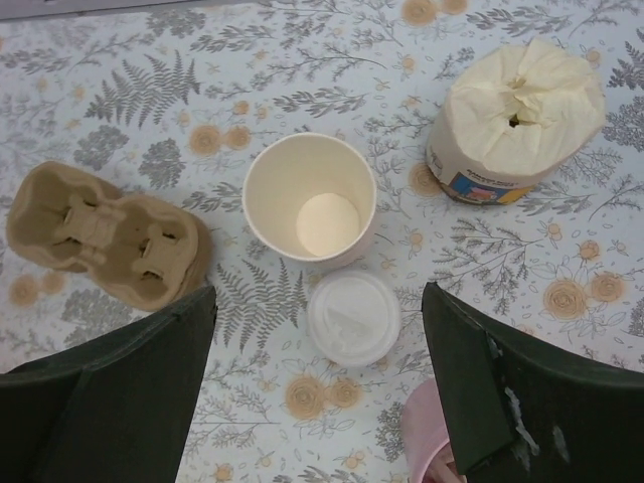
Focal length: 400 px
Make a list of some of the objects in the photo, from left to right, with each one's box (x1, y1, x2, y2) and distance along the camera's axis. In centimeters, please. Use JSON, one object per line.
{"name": "brown cardboard cup holder", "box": [7, 162, 211, 311], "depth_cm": 42.0}
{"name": "white plastic cup", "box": [243, 133, 377, 269], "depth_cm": 29.8}
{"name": "white round lid", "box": [308, 270, 401, 367], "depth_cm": 38.2}
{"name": "pink cup", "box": [400, 379, 466, 483], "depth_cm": 28.9}
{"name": "toilet paper roll", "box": [427, 39, 606, 204], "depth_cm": 30.5}

